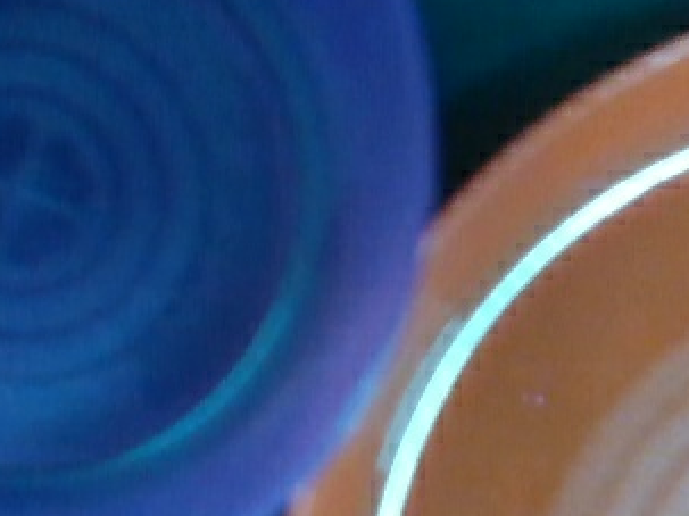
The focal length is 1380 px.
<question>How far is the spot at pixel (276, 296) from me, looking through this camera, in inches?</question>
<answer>8.2 inches</answer>
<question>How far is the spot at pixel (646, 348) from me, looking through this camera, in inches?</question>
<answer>8.1 inches</answer>
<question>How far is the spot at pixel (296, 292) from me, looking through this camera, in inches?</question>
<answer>8.1 inches</answer>
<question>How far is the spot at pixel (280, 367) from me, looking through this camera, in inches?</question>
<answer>8.0 inches</answer>
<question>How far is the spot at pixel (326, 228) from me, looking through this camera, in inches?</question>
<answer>8.1 inches</answer>
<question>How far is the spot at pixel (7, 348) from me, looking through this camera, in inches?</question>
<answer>8.2 inches</answer>
